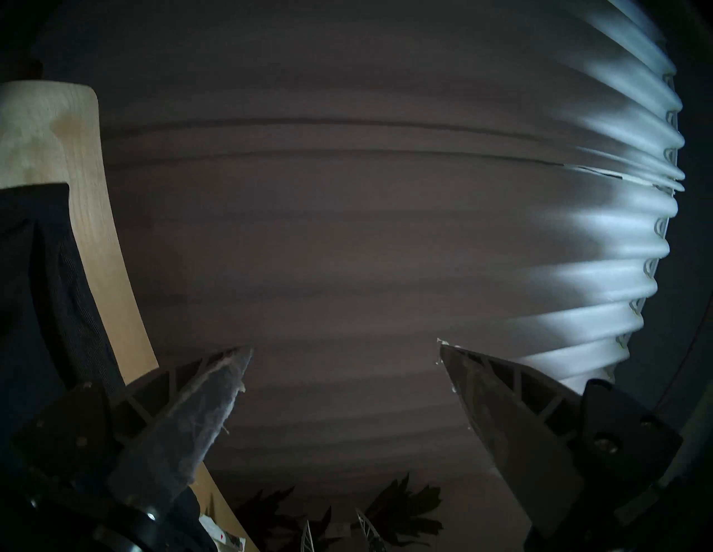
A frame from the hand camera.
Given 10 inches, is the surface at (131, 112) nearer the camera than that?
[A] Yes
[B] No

B

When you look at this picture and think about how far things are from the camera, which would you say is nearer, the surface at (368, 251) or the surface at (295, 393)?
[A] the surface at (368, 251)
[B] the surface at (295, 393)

A

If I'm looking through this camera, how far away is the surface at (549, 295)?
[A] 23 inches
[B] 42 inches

B

